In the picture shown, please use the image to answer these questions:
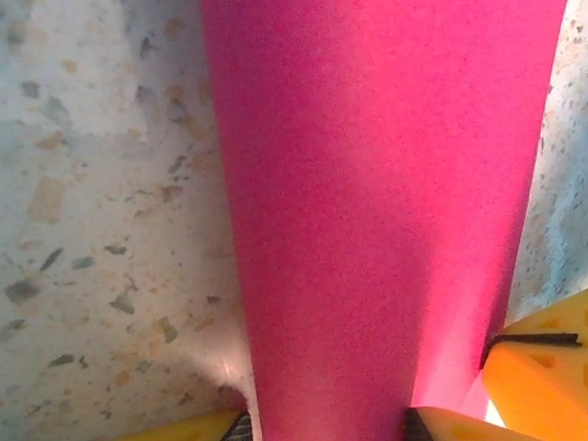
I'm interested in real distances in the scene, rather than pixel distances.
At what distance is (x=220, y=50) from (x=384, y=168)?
29 mm

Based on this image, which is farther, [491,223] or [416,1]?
[491,223]

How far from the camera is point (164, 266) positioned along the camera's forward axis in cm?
7.0

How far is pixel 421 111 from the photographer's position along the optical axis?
77 millimetres

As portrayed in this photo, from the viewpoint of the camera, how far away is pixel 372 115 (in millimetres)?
70

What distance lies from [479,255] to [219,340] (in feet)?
0.206

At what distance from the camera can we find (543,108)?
0.109 meters

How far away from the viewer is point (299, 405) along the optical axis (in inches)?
3.46

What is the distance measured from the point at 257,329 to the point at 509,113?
6.5cm

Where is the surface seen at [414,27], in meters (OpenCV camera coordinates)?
(0.017, -0.027, 0.071)

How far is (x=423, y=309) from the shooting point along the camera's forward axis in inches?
3.79

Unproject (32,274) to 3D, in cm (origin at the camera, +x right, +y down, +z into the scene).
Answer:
(-3.1, 0.6, 6.0)

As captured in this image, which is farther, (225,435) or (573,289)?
(573,289)

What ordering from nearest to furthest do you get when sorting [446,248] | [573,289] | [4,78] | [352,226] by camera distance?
[4,78] < [352,226] < [446,248] < [573,289]

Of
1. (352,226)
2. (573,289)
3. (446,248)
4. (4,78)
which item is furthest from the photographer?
(573,289)

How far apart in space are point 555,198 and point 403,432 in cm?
7.7

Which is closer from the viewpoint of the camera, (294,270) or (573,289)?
(294,270)

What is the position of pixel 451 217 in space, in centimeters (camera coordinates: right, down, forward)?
(3.0, 0.0, 9.4)

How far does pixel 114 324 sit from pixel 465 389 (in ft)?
0.341

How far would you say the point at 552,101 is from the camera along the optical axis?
11.4cm

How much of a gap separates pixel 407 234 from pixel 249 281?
2.8cm

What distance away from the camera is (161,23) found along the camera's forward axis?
2.30 inches

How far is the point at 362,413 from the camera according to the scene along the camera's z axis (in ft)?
0.299
